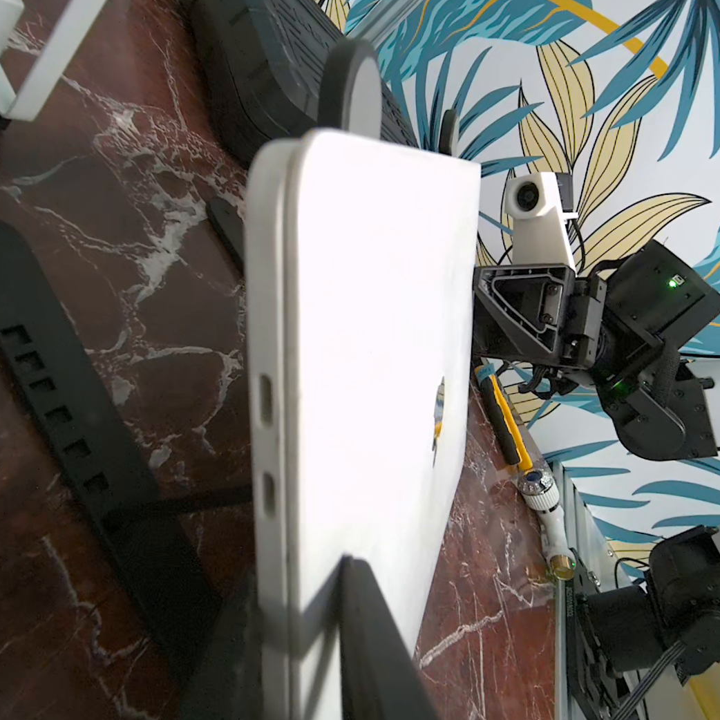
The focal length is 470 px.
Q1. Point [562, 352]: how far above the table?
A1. 0.132m.

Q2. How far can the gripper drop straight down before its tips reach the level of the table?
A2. 0.100m.

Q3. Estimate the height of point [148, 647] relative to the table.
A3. 0.000m.

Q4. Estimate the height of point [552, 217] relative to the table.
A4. 0.171m.

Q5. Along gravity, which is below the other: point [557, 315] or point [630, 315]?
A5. Point [557, 315].

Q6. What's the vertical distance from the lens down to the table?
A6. 0.170m.

